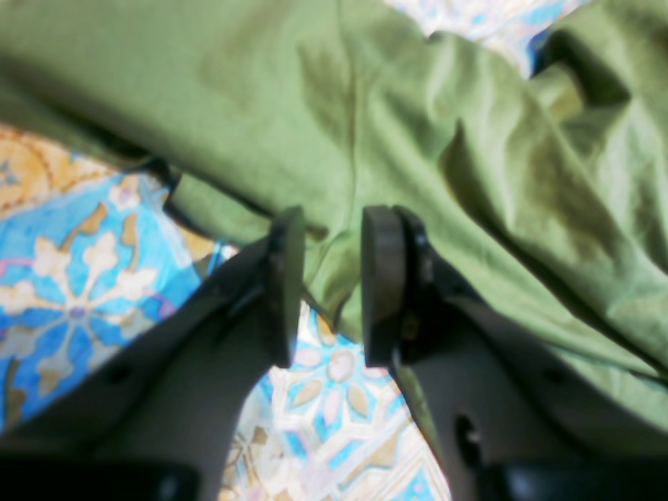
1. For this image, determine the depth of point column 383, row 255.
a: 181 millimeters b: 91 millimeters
b
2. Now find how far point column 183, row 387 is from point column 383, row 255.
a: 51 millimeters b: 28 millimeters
a
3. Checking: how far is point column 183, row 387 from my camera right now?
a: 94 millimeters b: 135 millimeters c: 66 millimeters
c
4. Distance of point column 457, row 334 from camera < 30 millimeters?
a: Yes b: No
b
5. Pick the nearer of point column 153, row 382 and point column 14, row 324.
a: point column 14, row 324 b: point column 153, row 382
b
